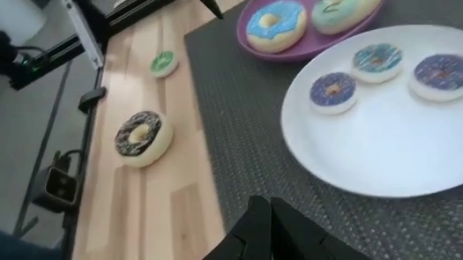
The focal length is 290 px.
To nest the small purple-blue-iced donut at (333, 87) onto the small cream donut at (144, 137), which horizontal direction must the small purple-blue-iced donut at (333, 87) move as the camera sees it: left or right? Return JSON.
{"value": "left"}

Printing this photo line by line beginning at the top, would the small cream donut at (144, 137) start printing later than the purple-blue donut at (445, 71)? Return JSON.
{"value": "yes"}

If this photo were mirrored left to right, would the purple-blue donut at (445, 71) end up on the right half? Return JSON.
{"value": "no"}

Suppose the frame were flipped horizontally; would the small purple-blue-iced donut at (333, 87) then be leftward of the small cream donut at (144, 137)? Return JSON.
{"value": "yes"}

